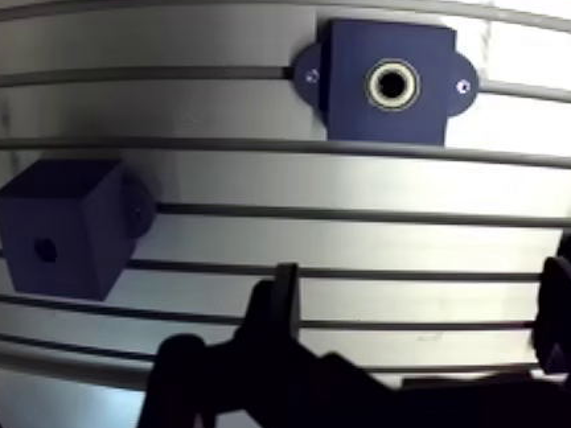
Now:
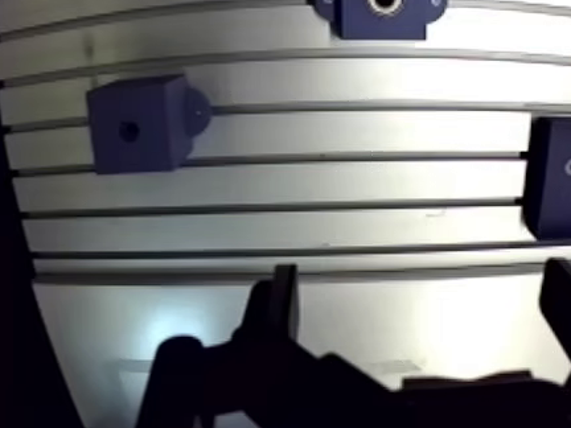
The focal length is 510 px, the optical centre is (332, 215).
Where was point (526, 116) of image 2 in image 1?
[556, 234]
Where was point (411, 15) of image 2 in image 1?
[427, 109]
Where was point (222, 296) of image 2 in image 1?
hidden
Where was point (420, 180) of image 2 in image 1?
[416, 302]
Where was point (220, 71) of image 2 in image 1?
[168, 160]
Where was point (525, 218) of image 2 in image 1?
[534, 343]
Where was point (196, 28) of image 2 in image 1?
[136, 102]
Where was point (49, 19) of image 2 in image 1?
out of view
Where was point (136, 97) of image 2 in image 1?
[53, 211]
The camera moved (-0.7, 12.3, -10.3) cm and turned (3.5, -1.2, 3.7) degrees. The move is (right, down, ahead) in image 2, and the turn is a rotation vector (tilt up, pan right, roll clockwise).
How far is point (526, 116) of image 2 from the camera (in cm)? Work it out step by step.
In image 1: (556, 234)
Lens distortion: too large to triangulate
Depth ≈ 47.2 cm
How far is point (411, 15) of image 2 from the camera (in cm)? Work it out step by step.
In image 1: (427, 109)
Lens distortion: too large to triangulate
Depth ≈ 41.2 cm
